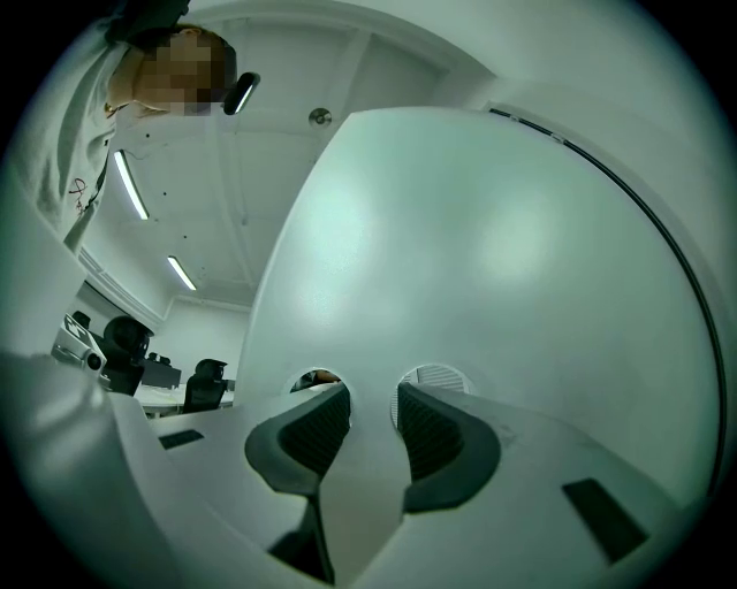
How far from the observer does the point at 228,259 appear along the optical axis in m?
2.995

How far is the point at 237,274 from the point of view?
3459mm

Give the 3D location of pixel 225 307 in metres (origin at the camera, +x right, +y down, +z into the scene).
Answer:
(-4.470, 0.353, 4.444)

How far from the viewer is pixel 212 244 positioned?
8.430ft

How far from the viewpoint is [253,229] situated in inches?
99.23

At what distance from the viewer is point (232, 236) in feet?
8.228

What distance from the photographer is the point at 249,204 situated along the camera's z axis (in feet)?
6.864

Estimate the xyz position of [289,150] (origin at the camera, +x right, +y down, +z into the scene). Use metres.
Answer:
(-0.926, -1.681, 1.542)

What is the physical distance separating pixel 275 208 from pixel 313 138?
3.943 ft

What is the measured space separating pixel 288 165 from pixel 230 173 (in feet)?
2.724

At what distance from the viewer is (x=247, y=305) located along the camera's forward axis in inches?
176.87

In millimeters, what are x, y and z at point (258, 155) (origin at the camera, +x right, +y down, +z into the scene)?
(-1347, -1695, 1539)

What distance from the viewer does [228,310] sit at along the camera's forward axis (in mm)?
4569

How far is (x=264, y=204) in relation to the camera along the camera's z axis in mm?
2152
